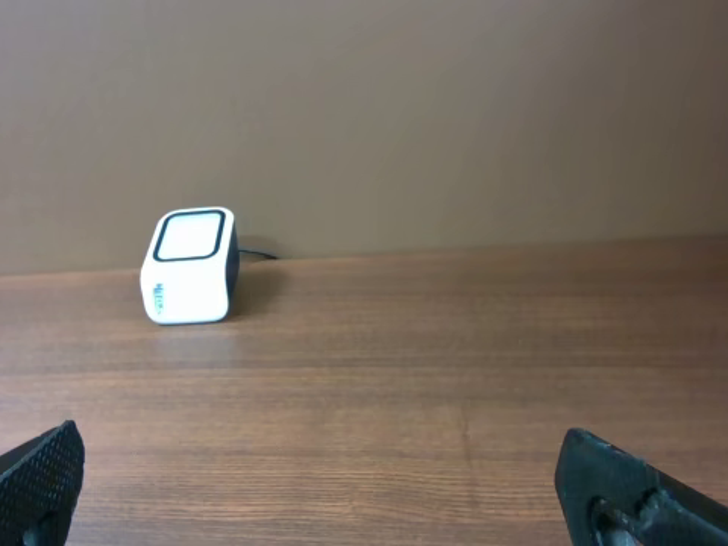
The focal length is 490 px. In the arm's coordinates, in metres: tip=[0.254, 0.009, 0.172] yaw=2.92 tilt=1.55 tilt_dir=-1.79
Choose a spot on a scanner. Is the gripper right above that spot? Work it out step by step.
Scanner: pixel (191, 266)
Spot straight below the gripper: below the image
Error right in the image ≈ -0.147 m
Error up in the image ≈ 0.387 m
Image right, in the arm's axes = (cos(yaw), sin(yaw)) = (cos(2.92), sin(2.92)) = (-0.976, 0.220)
Image up, in the arm's axes = (-sin(yaw), cos(yaw)) = (-0.220, -0.976)
Move = error right · image right + error up · image up = -0.147 · (-0.976, 0.220) + 0.387 · (-0.220, -0.976) = (0.058, -0.410) m
Target = tip + move = (0.254, 0.009) + (0.058, -0.410) = (0.312, -0.401) m
Distance to move = √(0.058² + (-0.410)²) = 0.414 m
Lined up (within 0.02 m)? 0.414 ≥ 0.02, so no
